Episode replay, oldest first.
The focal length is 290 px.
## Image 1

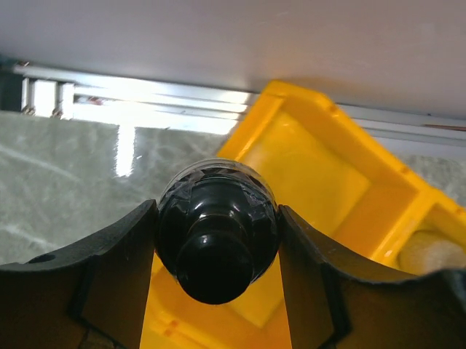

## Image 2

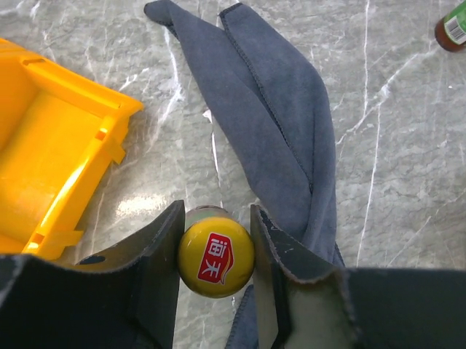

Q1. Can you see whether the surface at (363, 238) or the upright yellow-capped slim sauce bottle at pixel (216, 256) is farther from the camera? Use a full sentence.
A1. Of the surface at (363, 238) and the upright yellow-capped slim sauce bottle at pixel (216, 256), the more distant from the viewpoint is the surface at (363, 238).

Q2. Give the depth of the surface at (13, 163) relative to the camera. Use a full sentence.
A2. The surface at (13, 163) is at a depth of 28.1 cm.

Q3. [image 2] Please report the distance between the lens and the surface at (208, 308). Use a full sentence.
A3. Measured from the camera, the surface at (208, 308) is 29.0 cm away.

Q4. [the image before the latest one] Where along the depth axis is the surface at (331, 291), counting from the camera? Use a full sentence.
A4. The scene depth at the surface at (331, 291) is 3.2 cm.

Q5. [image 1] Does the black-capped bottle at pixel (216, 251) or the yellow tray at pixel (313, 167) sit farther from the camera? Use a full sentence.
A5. Between the black-capped bottle at pixel (216, 251) and the yellow tray at pixel (313, 167), the greater distance from the camera belongs to the yellow tray.

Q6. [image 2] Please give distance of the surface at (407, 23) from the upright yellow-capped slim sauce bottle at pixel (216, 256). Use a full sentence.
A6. The upright yellow-capped slim sauce bottle at pixel (216, 256) lies at a distance from the surface at (407, 23) of about 44.6 cm.

